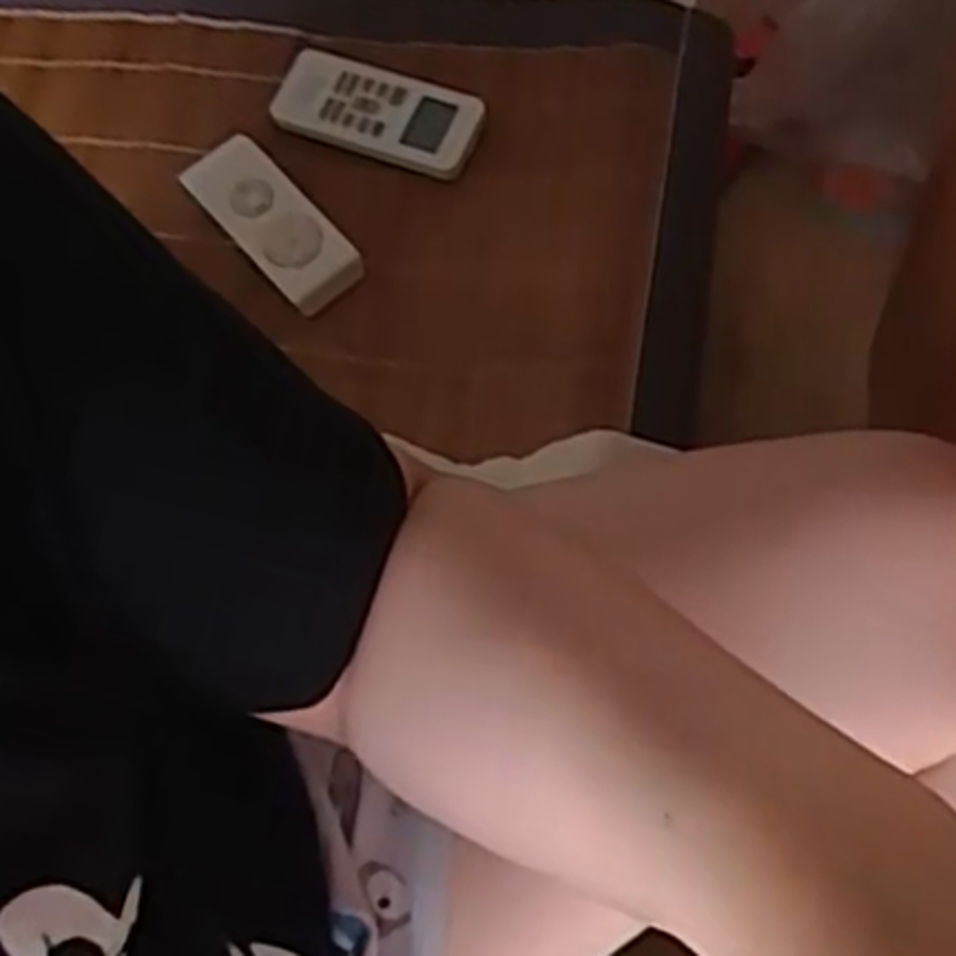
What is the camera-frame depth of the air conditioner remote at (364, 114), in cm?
79.4
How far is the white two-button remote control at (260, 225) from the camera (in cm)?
77.0
